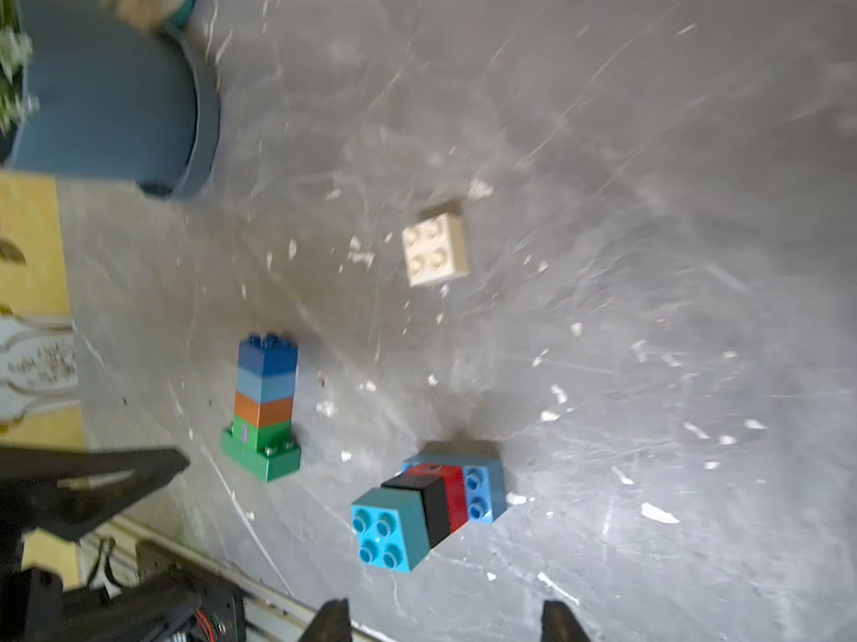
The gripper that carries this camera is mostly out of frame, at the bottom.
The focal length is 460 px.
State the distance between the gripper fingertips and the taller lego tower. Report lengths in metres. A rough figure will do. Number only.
0.30
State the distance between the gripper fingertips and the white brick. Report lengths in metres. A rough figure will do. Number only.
0.21
